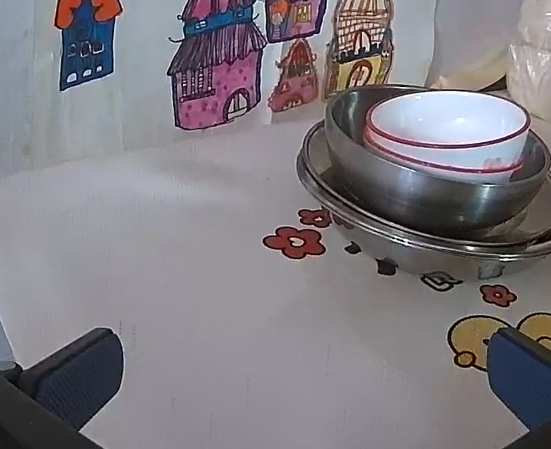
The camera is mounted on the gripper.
When pixel (26,9) and pixel (220,447) are compared by camera distance, the farther is pixel (26,9).
Of pixel (391,36) and pixel (100,188), the shallower in depth is pixel (100,188).
Judging by eye, pixel (507,1) is 58.4 cm from the camera.
Between pixel (284,98) and pixel (525,179), the more distant from the lens is pixel (284,98).
The 3D distance between pixel (100,188) and pixel (26,9) comes to 11.5 cm.
A straight line from pixel (525,179) to pixel (391,36) would be 27.3 cm long.
